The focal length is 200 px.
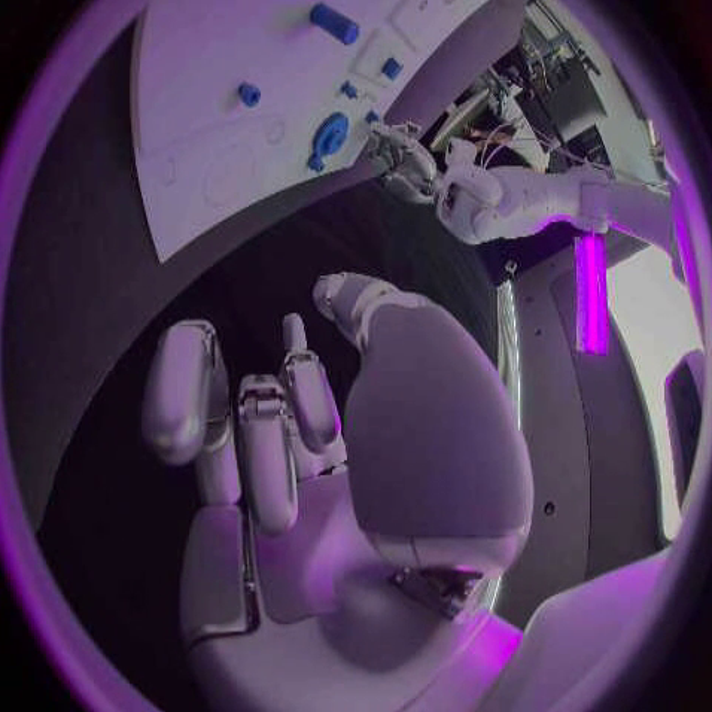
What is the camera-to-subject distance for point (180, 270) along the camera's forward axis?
185 mm

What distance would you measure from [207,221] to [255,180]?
0.224 feet

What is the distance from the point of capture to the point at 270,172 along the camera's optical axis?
19.6 cm

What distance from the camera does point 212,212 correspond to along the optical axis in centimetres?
16.3

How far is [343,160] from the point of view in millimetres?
317

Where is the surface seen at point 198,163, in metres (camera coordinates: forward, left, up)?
(0.106, 0.130, 0.130)

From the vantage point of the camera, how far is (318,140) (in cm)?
20.4

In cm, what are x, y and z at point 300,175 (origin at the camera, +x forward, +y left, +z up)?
(25.3, 8.4, 22.3)

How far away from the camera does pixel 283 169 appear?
212 millimetres

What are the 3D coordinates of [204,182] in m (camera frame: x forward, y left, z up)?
(0.126, 0.139, 0.129)

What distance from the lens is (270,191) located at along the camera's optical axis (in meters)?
0.23

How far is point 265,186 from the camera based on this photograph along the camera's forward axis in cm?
21.1

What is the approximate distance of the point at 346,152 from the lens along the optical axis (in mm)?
301
